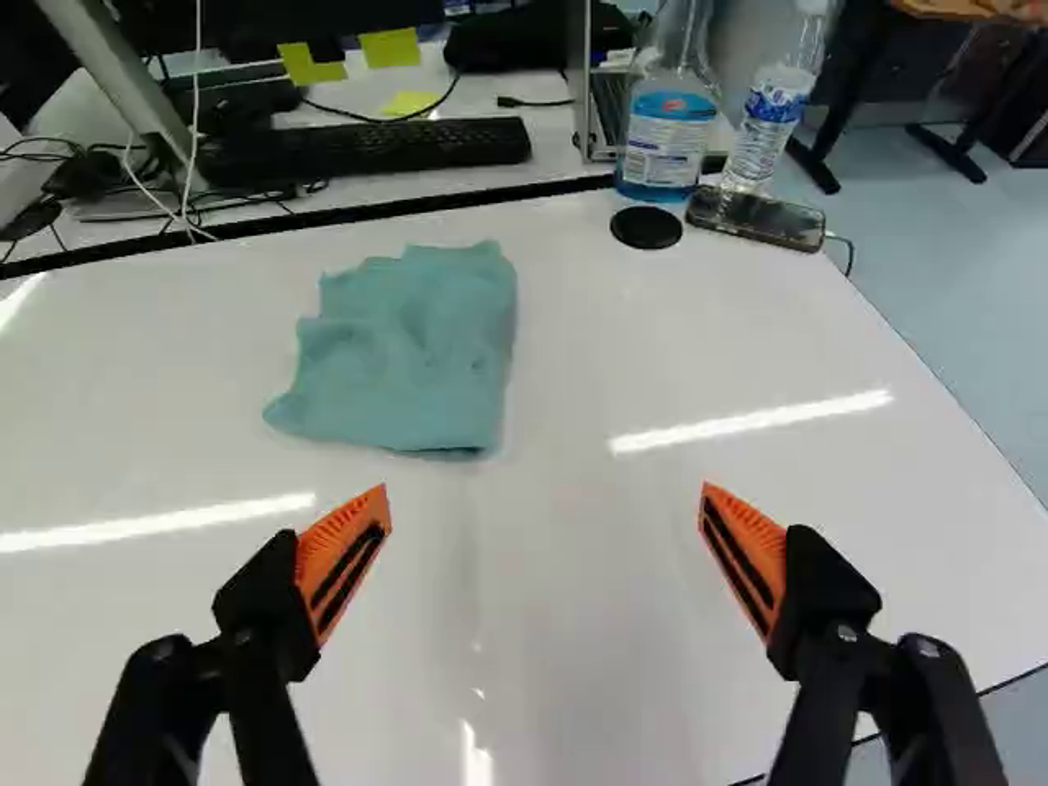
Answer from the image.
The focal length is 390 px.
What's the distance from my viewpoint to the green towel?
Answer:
Approximately 354 millimetres.
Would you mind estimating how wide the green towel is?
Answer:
Approximately 200 millimetres.
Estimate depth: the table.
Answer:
Approximately 247 millimetres.
